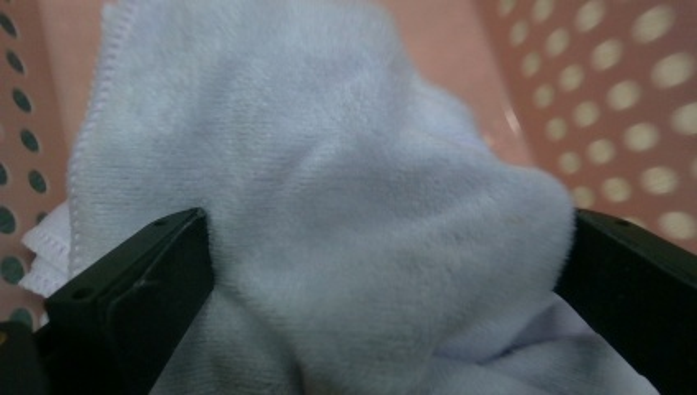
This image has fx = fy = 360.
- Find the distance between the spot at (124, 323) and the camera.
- 5.8 centimeters
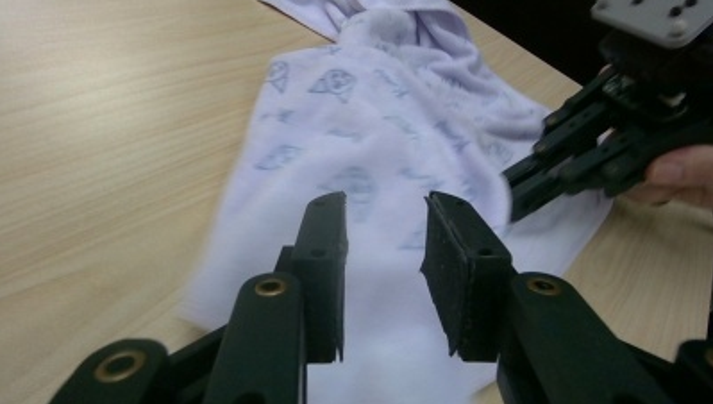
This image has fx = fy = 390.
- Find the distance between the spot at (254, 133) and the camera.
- 23.8 centimeters
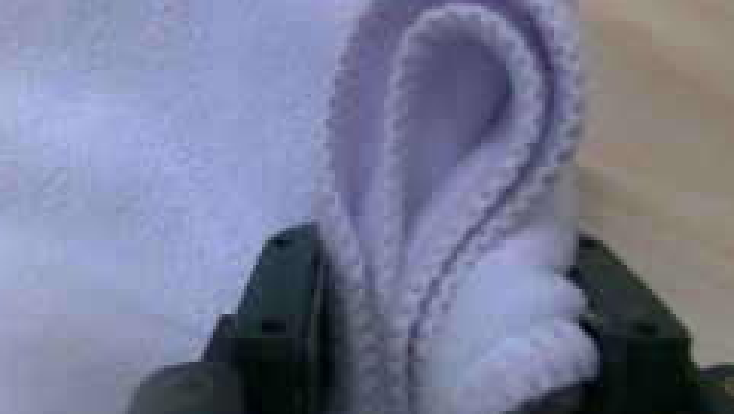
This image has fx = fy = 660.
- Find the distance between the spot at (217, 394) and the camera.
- 6.8 centimeters
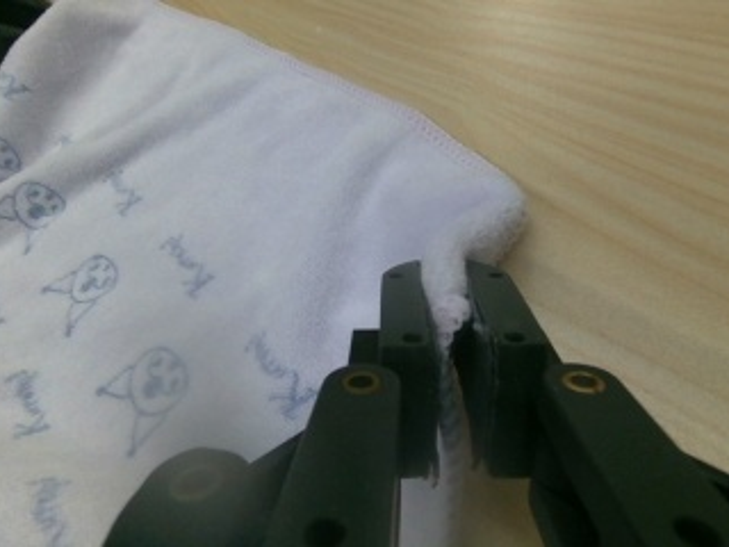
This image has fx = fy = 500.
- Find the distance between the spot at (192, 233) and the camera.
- 15.9 centimeters
